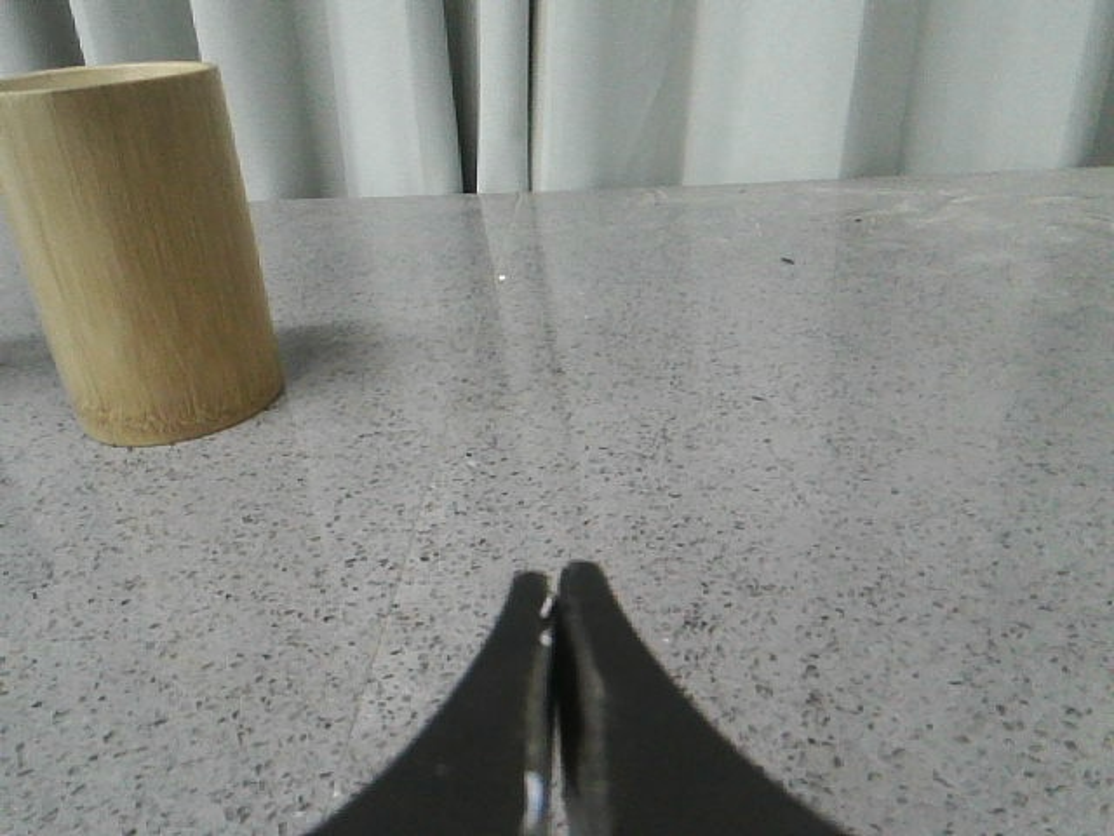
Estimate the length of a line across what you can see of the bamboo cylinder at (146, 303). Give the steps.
Actual size ≈ 14.6 cm
Edges: (96, 67), (176, 439)
Size in the image = √((176 − 96)² + (439 − 67)²) = 381 px
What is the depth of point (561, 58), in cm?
61.7
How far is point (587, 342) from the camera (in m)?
0.398
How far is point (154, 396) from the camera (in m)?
0.317
